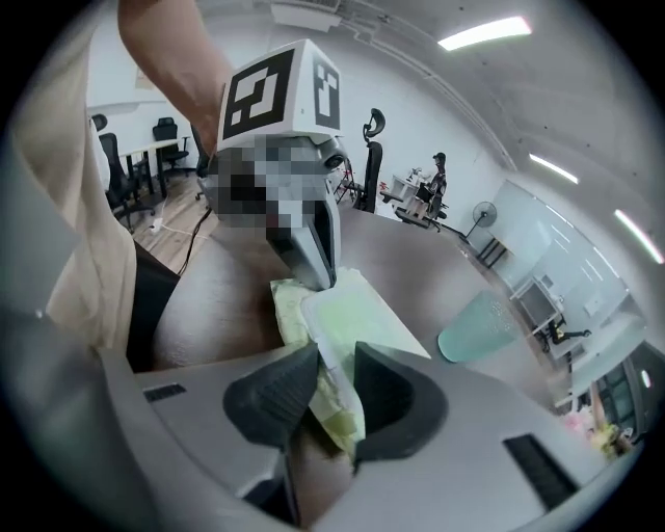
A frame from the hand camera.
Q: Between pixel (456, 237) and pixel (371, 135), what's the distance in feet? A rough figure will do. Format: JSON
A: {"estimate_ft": 15}
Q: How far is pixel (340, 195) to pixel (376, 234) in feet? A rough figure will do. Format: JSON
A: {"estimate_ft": 8}
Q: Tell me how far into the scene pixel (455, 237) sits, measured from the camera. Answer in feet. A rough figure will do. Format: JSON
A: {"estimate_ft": 12}
